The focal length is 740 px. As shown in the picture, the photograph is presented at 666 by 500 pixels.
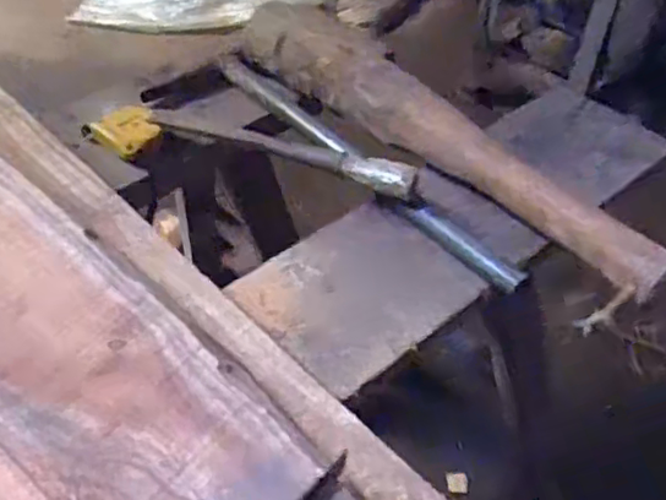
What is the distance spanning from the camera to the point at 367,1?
68.05 inches

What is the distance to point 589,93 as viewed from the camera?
1363 mm

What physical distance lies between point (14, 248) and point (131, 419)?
16.5 centimetres

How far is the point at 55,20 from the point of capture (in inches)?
78.47

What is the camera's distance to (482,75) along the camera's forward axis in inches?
60.81

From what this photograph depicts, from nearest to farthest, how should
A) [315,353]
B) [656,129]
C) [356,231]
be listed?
[315,353]
[356,231]
[656,129]

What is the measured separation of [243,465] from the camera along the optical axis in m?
0.401

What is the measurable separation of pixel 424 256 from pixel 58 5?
183.0cm

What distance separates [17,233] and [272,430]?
0.241 meters

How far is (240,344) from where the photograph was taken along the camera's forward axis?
49.2 cm

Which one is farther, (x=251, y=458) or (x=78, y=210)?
(x=78, y=210)

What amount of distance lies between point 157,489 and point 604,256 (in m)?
0.363

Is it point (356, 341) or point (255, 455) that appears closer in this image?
point (255, 455)

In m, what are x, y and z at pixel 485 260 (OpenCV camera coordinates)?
(0.116, 0.008, 0.572)

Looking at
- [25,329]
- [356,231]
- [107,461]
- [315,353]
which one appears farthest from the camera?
[356,231]

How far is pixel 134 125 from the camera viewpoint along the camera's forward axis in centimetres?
68.9

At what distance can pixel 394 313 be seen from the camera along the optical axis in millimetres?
558

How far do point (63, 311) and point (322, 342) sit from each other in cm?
18.4

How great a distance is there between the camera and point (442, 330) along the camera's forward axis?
54.5 centimetres

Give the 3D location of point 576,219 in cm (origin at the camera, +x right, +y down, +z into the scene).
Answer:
(18.6, -2.3, 57.8)

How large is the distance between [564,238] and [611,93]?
845 mm

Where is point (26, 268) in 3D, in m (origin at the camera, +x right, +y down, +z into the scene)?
(-0.205, 0.013, 0.488)

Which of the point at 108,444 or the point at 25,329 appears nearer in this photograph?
the point at 108,444
